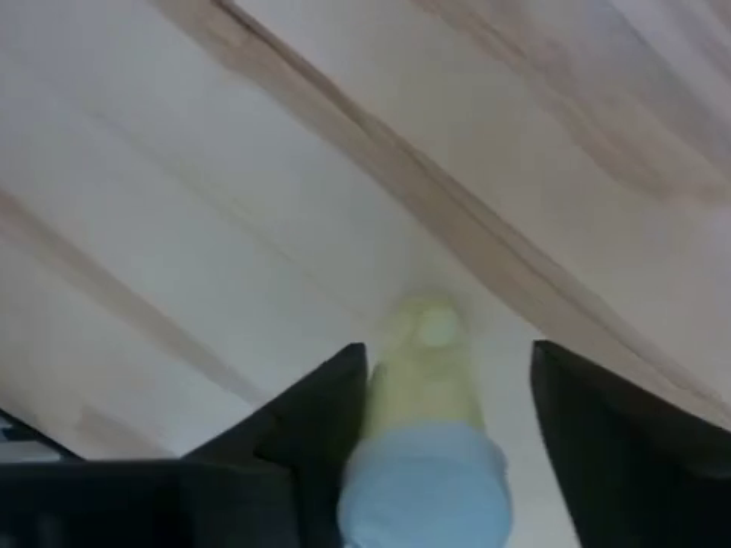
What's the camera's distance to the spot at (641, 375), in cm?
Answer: Around 12.5 cm.
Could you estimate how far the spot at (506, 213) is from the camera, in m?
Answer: Around 0.117 m.
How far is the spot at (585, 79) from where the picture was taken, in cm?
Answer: Around 10.4 cm.
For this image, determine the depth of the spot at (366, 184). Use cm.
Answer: Around 12.1 cm.
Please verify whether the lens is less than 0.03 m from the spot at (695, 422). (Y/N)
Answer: N.
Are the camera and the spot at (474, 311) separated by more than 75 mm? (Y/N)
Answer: Y.
